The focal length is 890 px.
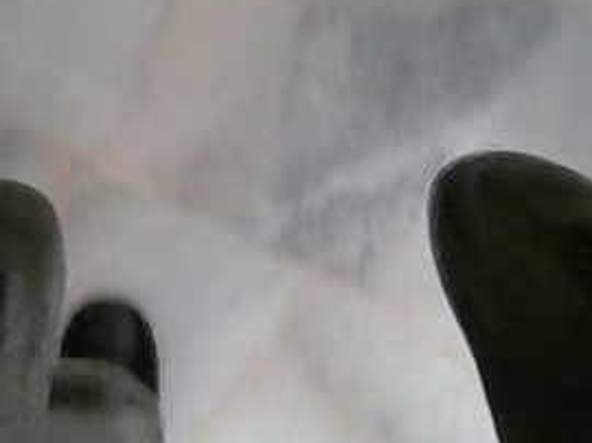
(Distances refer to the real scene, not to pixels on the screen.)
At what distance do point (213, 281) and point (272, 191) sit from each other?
0.255ft

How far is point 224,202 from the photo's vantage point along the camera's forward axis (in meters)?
0.64

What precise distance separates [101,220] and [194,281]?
3.15 inches

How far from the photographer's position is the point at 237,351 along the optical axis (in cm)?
64.4

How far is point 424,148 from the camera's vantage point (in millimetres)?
660

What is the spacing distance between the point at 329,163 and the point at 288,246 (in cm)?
6.7

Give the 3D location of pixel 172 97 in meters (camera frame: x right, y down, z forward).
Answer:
(-0.090, -0.090, 0.636)

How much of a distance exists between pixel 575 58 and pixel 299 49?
199mm

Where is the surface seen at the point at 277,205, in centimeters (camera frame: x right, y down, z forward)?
(-1.5, -1.2, 64.6)

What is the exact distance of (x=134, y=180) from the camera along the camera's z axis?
633 mm

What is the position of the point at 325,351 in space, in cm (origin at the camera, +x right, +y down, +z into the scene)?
(1.9, 9.3, 65.2)

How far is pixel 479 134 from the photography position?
0.67 metres

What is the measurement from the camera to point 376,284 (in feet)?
2.15

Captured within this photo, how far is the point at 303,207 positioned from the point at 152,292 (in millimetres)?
125

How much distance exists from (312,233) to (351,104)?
9.8 cm

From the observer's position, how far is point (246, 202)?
0.64 m

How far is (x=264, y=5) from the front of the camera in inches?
25.38

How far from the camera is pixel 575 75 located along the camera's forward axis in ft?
2.22
